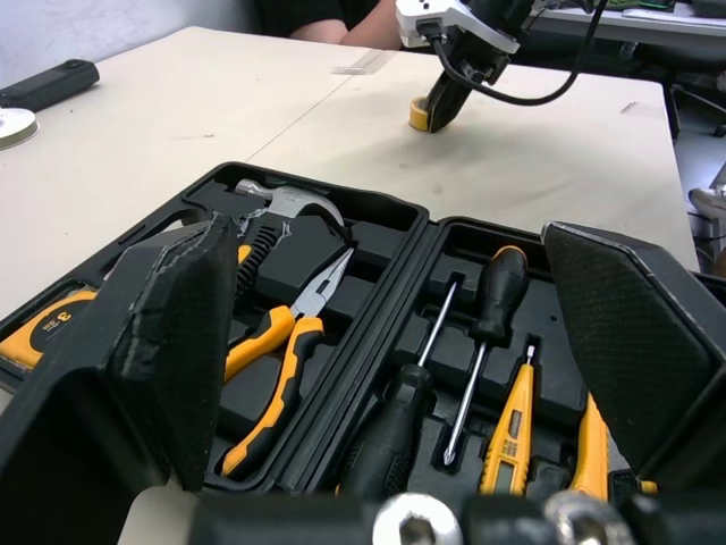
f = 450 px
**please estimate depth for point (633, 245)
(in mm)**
About 73 mm.

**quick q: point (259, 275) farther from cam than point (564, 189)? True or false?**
false

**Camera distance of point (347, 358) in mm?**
About 233 mm.

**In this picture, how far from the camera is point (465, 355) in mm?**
The camera is 241 mm from point (465, 355).

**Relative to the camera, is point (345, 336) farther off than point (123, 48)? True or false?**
false

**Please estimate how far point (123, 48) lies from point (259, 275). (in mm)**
It comes to 742 mm.

